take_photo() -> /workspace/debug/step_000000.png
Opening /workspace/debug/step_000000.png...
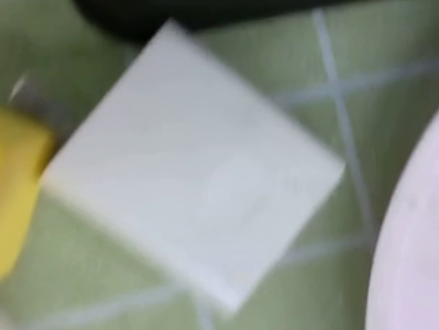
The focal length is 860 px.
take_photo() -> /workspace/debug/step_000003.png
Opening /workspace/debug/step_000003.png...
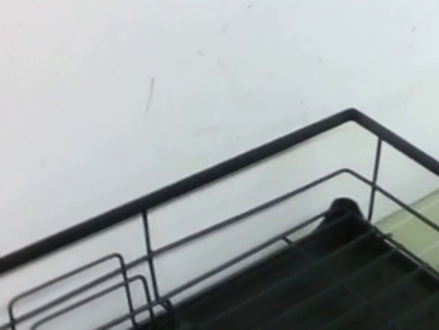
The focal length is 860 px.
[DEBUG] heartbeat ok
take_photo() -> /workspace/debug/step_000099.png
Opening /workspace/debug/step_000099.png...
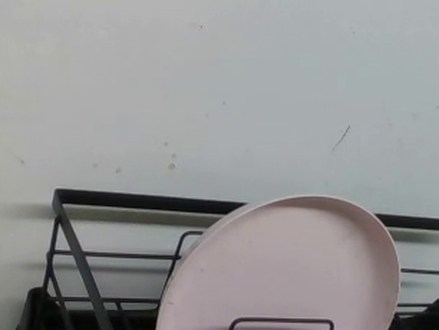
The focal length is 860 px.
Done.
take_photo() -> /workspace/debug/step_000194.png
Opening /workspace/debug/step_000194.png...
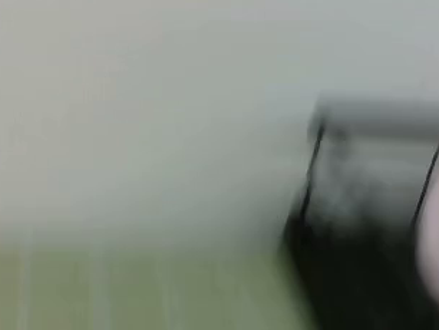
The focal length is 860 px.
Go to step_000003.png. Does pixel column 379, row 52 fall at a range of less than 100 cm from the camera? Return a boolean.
True
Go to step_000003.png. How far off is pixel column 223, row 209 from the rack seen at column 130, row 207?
Roughly 9.5 cm.
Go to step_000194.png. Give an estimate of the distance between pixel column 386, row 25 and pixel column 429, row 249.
Roughly 18.3 cm.
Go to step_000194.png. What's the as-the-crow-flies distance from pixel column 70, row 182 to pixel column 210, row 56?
Roughly 14.8 cm.
